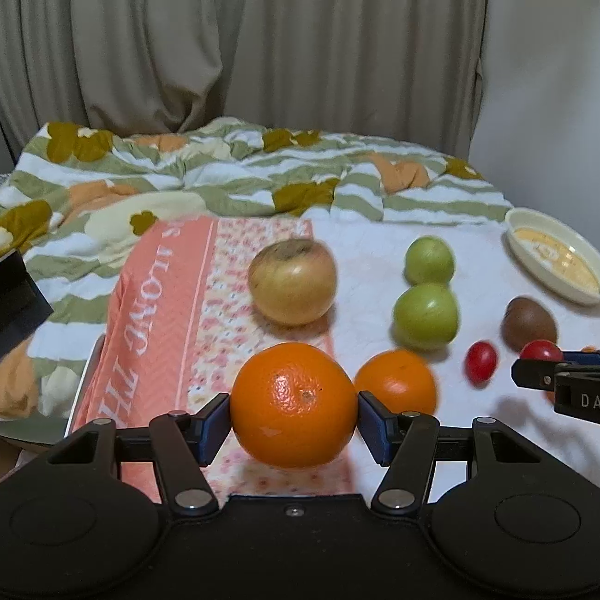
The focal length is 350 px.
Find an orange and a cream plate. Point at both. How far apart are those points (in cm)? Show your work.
Orange: at (294, 400), depth ≈ 12.7 cm
Cream plate: at (553, 253), depth ≈ 40.0 cm
Gap in the image plane ≈ 40.6 cm
Depth gap = 40.0 - 12.7 = 27.3 cm
Straight-line distance = sqrt(gap in the image plane^2 + depth gap^2) = sqrt(40.6^2 + 27.3^2) = 48.9 cm
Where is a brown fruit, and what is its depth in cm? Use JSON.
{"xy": [527, 321], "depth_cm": 25.8}
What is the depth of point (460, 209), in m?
0.847
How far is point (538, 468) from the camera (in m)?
0.062
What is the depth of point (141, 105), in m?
1.045
